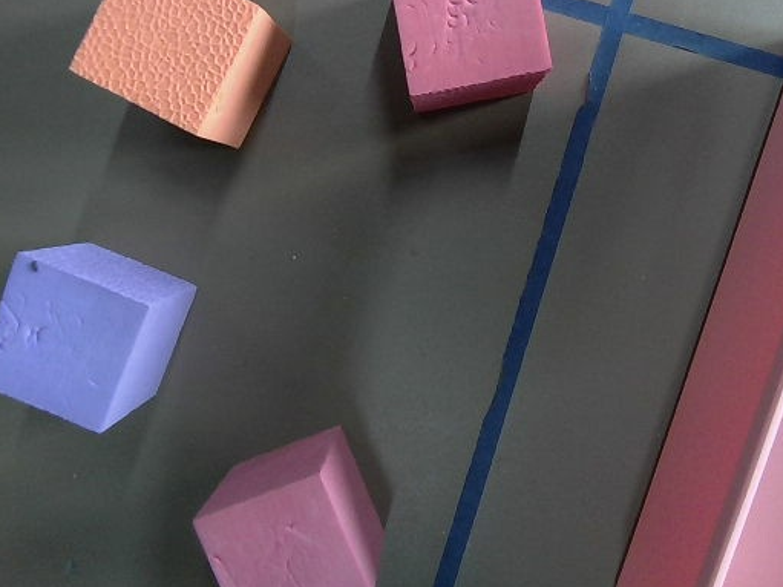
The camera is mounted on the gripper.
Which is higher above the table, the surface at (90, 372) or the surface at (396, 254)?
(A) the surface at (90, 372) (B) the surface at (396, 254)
(A)

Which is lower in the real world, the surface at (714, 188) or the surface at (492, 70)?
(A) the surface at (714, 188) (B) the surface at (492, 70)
(A)

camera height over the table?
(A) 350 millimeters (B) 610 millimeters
(A)

